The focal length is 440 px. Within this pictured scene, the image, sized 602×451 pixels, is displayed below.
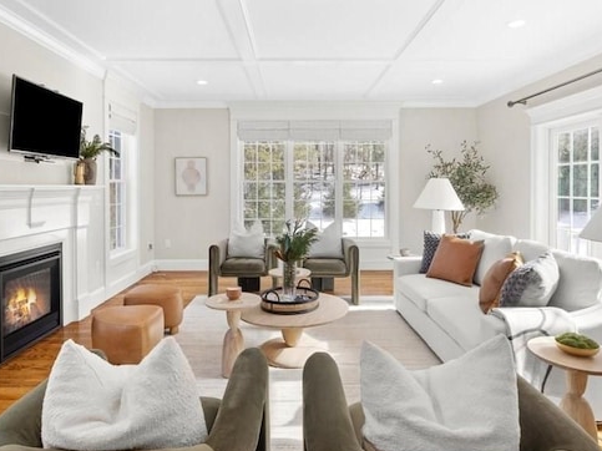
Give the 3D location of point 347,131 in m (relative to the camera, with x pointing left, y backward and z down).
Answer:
(-0.67, -6.39, -1.38)

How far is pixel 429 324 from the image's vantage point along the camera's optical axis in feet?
11.3

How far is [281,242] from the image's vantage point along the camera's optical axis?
3365mm

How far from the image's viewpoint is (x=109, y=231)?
496 centimetres

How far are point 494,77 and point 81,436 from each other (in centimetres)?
533

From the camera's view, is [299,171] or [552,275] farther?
[299,171]

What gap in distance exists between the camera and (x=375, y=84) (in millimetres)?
5334

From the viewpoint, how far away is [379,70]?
4715mm

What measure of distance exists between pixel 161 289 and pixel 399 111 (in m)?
4.28

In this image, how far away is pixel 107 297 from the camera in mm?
5008

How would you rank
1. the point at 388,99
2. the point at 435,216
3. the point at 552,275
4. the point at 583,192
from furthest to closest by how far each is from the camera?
the point at 388,99 → the point at 435,216 → the point at 583,192 → the point at 552,275

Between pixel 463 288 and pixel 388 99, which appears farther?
pixel 388 99

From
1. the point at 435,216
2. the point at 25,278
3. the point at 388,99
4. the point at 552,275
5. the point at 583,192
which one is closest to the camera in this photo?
the point at 552,275

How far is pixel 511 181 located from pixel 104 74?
15.8 feet

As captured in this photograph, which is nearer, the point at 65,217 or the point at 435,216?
the point at 65,217

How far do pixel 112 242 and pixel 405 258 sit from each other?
3.52 meters

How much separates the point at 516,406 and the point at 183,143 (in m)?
6.10

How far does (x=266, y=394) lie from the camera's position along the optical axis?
58.4 inches

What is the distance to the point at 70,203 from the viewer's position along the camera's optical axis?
13.3 feet

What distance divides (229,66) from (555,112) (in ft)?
10.9

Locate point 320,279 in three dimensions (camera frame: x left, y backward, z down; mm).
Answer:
(-227, -5079, 606)

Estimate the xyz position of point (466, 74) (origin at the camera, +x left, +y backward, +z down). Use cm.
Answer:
(-186, -488, -171)

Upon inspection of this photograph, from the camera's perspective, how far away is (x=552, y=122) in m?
4.44
